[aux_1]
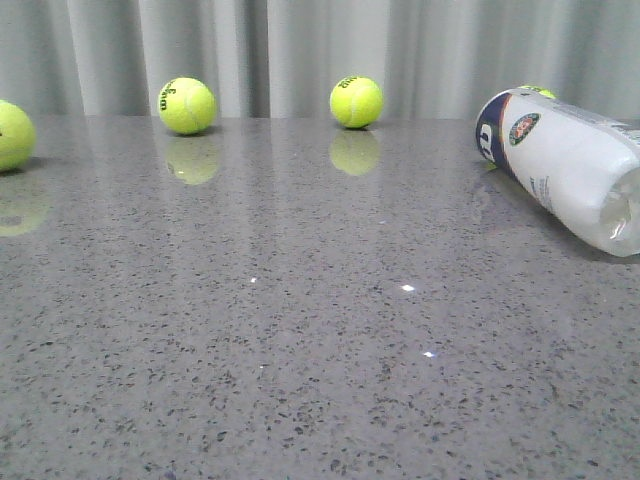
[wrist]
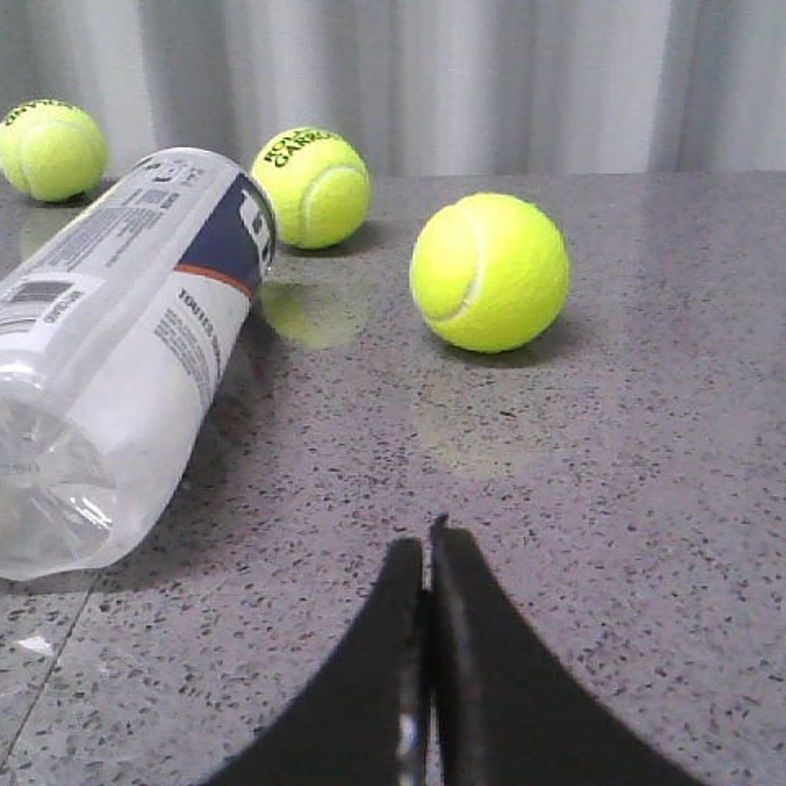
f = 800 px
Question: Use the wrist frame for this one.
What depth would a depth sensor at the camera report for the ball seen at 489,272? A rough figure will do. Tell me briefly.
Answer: It's roughly 30 centimetres from the lens.

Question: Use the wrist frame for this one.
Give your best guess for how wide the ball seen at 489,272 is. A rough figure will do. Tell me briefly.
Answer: 7 centimetres, roughly.

